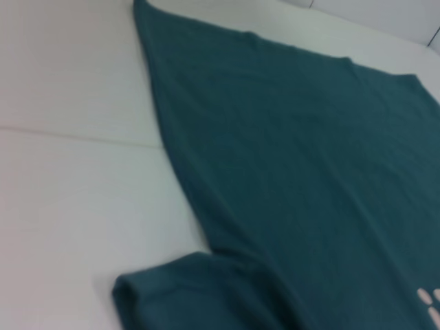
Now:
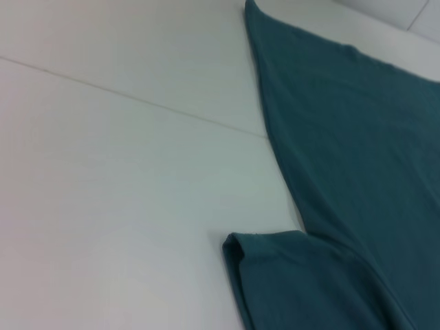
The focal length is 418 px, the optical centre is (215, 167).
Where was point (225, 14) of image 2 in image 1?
[111, 13]
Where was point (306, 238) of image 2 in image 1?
[208, 259]
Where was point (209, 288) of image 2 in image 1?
out of view
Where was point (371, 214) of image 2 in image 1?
[279, 213]
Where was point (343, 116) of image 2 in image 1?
[246, 110]
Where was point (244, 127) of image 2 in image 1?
[136, 140]
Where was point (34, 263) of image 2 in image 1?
out of view
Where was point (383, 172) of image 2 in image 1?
[290, 164]
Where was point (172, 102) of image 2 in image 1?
[47, 124]
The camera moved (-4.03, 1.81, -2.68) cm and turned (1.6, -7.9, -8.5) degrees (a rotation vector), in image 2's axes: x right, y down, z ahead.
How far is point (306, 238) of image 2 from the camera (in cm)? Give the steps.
In image 1: (208, 259)
Lens distortion: small
Without the rotation = (208, 259) rotated by (-1.6, 7.9, 8.5) degrees = (251, 274)
Parallax in x = 251 - 306 = -55 px
Pixels from centre = 251 - 215 = 36 px
Depth = (focal length * move right - pixels from centre * move ahead) / parallax = (418 * (-4.03) - 36 * (-2.68)) / (-55) = (-1684.54 - (-96.48)) / (-55) = -1588.06 / (-55) = 28.9 cm
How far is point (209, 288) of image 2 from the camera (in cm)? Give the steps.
In image 1: out of view, so can't triangulate
Depth ~ 24.1 cm
